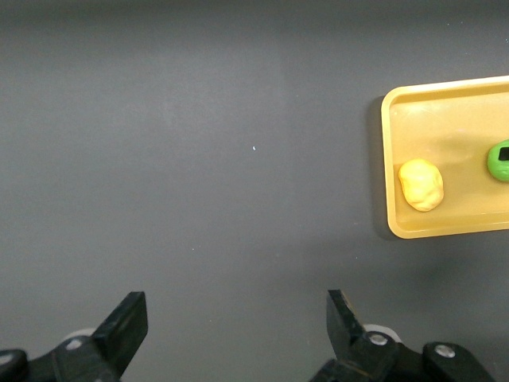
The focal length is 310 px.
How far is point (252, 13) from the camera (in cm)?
53.6
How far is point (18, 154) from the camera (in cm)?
56.7
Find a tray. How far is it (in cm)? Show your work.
Location: (448, 123)
Endpoints: (444, 83), (453, 233)
Apparent span = √((453 − 444)² + (233 − 83)²) = 150 px
Real span ≈ 26.1 cm
Depth = focal length × real span ÷ apparent span = 310 × 26.1 ÷ 150 = 53.9 cm
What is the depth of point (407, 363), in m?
0.100
